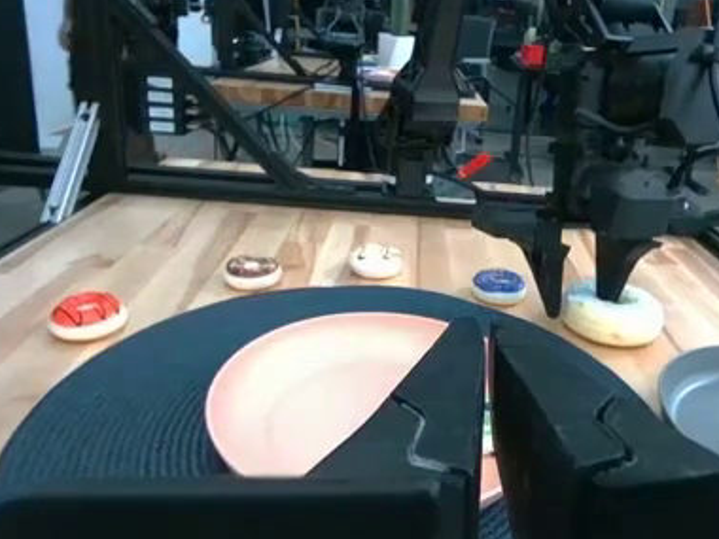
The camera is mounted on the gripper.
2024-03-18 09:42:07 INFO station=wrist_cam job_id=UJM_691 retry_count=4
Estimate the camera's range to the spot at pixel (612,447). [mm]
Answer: 61
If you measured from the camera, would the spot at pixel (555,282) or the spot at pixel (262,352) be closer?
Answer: spot at pixel (262,352)
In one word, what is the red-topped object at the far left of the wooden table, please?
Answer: Donut
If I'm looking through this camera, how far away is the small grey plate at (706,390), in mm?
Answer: 413
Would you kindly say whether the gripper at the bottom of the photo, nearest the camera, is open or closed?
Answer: Nearly or fully closed
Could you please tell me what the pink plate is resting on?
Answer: The pink plate is resting on a dark round placemat.
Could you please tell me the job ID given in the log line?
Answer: UJM_691
